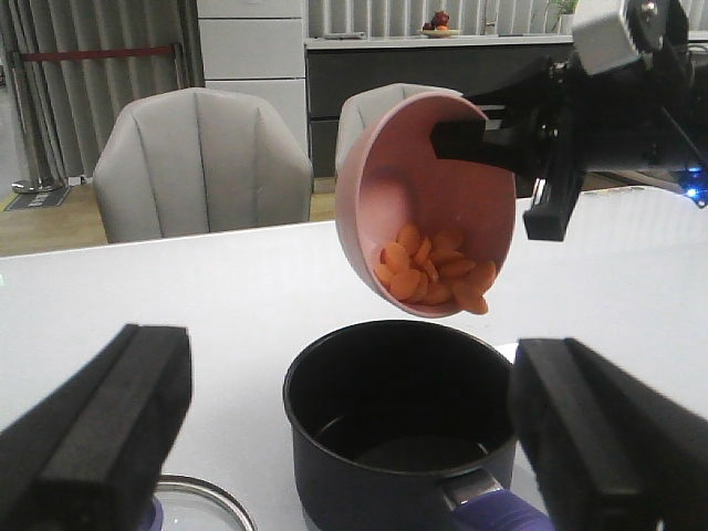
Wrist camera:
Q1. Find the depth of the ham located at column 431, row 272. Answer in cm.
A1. 35.1 centimetres

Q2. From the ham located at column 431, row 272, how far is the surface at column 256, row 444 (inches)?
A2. 8.6 inches

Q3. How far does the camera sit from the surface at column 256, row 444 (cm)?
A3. 44.6 centimetres

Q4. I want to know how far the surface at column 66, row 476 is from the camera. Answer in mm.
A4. 69 millimetres

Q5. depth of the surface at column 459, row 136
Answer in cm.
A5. 33.4 centimetres

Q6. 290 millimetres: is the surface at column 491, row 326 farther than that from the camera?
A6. yep

